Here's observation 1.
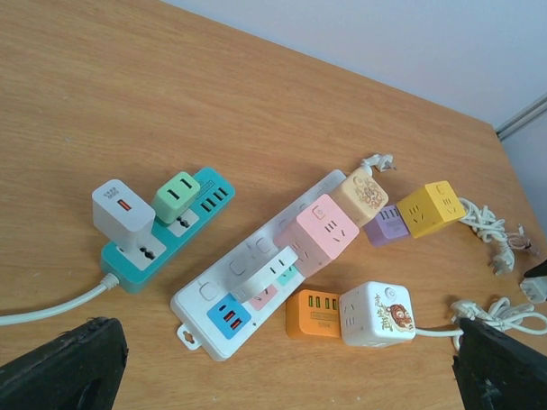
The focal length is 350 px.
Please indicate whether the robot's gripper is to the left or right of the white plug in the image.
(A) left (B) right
B
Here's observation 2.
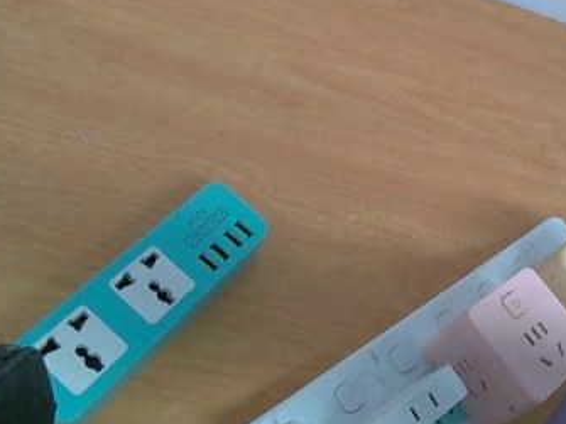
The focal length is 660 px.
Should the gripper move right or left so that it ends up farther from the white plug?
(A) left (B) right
A
